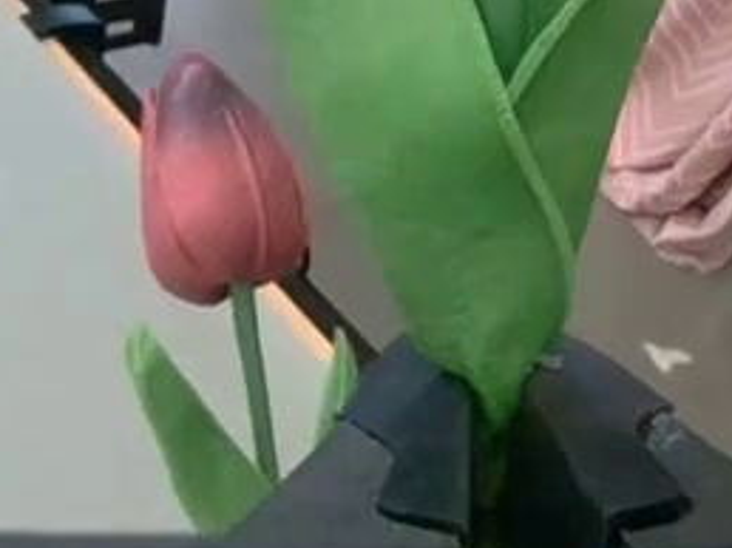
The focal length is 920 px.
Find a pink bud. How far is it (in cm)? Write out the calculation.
Position in the image: (219, 188)
Edges: (212, 62), (229, 285)
Size in pixels = sqrt((229 - 212)^2 + (285 - 62)^2) = 224 px
Physical size: about 4.4 cm
Distance = focal length * physical size / size in pixels = 920 * 4.4 / 224 = 18.1 cm
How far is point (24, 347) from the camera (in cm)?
45.9
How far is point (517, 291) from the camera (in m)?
0.087
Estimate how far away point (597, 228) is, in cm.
209.2
